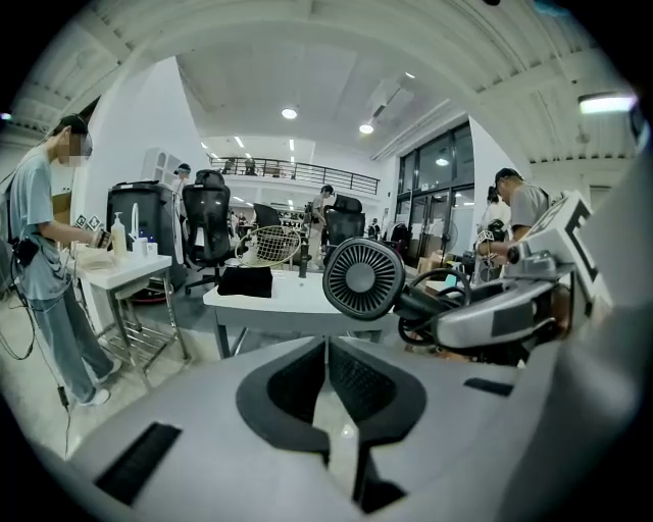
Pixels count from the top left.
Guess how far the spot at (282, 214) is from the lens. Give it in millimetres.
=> 6177 mm
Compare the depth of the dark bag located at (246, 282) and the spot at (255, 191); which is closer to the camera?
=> the dark bag located at (246, 282)
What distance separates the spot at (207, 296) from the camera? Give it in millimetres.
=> 458 mm
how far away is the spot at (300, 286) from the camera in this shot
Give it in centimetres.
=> 78.6 cm
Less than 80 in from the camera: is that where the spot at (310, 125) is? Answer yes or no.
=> no
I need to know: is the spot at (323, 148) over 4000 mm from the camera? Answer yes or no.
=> yes
